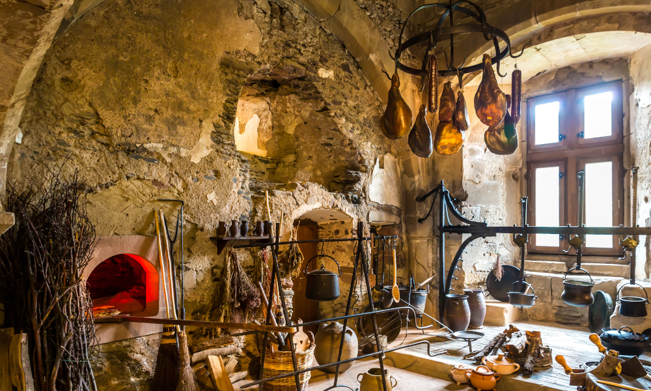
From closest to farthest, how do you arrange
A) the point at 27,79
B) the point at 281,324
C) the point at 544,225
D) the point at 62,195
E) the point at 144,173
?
the point at 27,79 → the point at 62,195 → the point at 144,173 → the point at 281,324 → the point at 544,225

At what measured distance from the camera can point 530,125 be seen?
5926 mm

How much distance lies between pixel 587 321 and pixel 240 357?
457 centimetres

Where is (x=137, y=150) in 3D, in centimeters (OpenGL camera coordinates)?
(-139, 33, -290)

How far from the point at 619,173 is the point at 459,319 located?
10.1 feet

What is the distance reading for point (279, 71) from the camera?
13.3ft

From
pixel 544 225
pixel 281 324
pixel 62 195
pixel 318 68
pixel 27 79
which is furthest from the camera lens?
pixel 544 225

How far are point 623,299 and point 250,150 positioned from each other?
4211 millimetres

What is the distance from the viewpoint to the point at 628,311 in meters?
3.53

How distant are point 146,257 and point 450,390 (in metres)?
2.75

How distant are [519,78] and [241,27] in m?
2.37

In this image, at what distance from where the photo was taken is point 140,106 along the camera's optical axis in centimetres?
293

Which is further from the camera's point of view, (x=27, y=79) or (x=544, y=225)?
(x=544, y=225)

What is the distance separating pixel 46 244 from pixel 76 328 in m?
0.52

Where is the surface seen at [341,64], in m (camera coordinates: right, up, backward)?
(0.19, 1.55, -4.63)

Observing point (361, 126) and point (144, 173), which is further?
point (361, 126)

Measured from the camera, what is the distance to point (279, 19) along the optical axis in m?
3.91

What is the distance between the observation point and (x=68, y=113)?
2.62 m

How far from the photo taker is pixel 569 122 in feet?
18.2

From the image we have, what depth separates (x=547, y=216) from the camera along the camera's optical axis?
5.77 meters

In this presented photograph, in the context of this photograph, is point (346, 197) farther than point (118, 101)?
Yes

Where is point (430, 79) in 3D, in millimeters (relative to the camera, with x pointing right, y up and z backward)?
(709, 784, -2650)

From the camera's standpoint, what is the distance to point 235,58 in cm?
350
